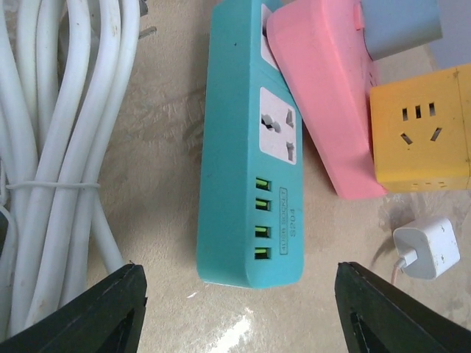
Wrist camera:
Operator: Which way should the pink power strip at x=316, y=40 be pushed to move it toward the nearest side edge of the photo, left or right?
Robot: Right.
Operator: If the pink power strip at x=316, y=40 were pushed directly away from the centre of the photo, which way would it move in the image, right or left?
Robot: Right.
